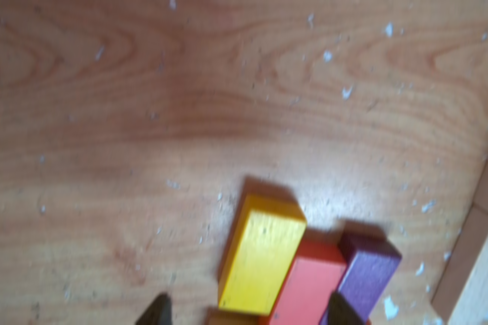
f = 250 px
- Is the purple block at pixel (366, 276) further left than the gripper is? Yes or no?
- No.
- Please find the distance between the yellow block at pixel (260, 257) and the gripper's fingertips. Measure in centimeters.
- Approximately 3 centimeters.
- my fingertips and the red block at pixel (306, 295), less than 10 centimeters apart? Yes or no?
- Yes.
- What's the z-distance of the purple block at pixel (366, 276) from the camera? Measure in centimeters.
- Approximately 14 centimeters.
